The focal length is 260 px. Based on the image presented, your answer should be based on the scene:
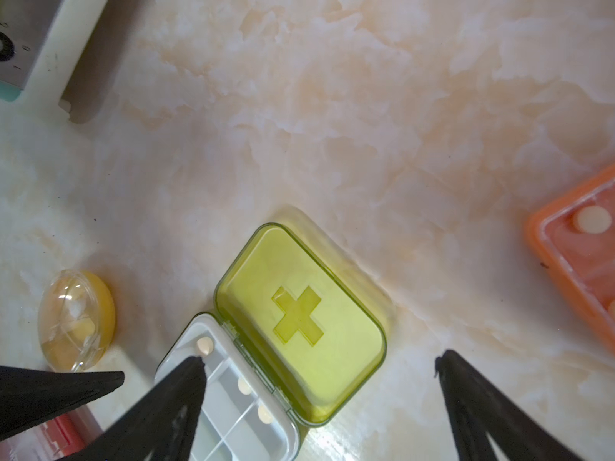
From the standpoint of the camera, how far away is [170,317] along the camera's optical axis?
0.20 metres

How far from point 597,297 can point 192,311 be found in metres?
0.22

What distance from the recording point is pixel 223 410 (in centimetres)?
17.7

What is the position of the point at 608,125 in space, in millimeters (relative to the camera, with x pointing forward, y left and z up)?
(110, -140, 45)

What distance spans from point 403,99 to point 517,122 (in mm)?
58

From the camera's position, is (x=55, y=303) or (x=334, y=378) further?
(x=55, y=303)

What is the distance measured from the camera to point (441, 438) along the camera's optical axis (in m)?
0.13

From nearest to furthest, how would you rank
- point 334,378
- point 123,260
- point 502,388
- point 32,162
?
point 502,388, point 334,378, point 123,260, point 32,162

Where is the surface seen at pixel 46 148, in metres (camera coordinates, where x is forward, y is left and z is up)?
(0.264, 0.250, 0.074)

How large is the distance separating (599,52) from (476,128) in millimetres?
59

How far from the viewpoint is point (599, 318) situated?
0.325ft

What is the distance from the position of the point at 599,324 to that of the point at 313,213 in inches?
5.53

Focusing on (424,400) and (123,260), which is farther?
(123,260)

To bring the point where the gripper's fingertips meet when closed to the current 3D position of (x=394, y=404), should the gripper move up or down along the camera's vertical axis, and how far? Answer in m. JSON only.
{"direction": "down", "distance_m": 0.040}

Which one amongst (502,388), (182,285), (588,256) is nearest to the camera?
(588,256)

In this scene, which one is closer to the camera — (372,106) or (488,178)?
(488,178)

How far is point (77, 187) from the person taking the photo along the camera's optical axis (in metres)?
0.24

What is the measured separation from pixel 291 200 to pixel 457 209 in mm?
97

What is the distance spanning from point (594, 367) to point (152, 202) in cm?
28.1

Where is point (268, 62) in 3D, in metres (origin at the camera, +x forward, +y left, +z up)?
(0.177, 0.026, 0.107)

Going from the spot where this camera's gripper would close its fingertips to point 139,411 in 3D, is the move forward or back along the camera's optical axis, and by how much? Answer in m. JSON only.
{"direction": "back", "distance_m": 0.023}

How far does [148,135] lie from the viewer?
21.5 centimetres

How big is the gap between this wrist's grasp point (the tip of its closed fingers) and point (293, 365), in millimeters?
73

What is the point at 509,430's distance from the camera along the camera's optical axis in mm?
62

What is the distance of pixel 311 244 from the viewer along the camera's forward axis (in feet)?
0.53

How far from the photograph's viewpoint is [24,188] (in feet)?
0.90

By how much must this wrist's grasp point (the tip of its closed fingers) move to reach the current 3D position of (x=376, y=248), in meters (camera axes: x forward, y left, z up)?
(0.051, -0.033, 0.039)
